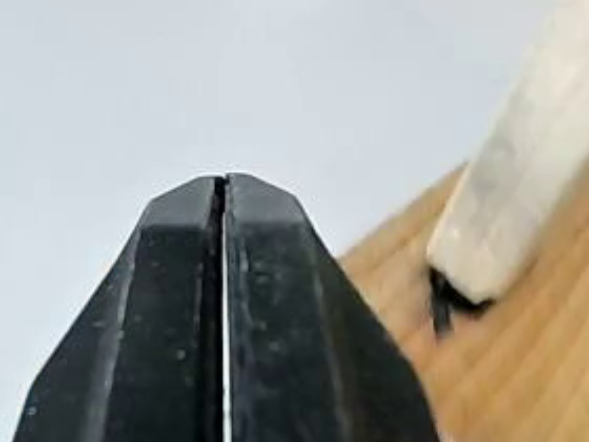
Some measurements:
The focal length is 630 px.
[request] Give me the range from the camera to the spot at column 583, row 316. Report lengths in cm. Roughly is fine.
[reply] 18
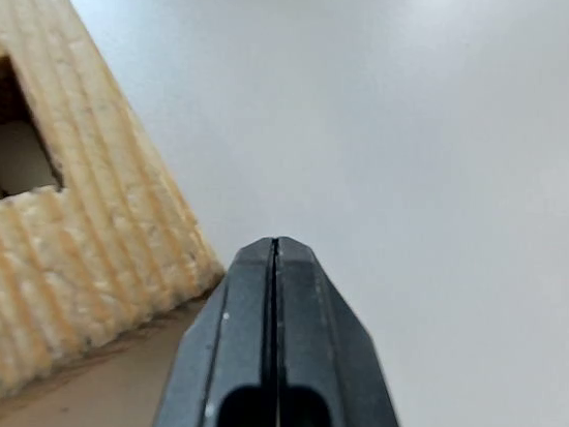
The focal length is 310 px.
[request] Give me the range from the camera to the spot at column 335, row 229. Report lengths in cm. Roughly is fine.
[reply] 10
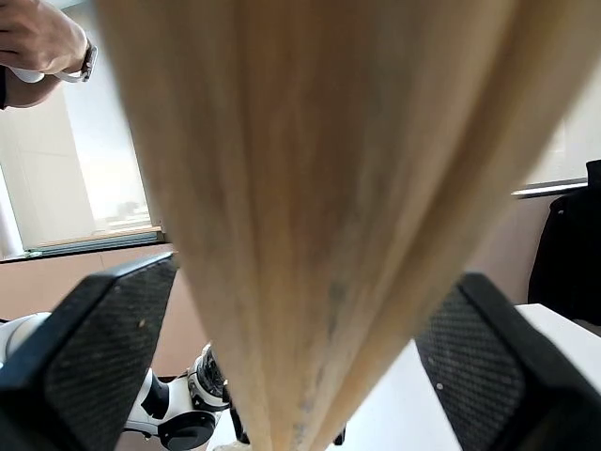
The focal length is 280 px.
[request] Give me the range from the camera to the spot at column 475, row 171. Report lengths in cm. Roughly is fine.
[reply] 8
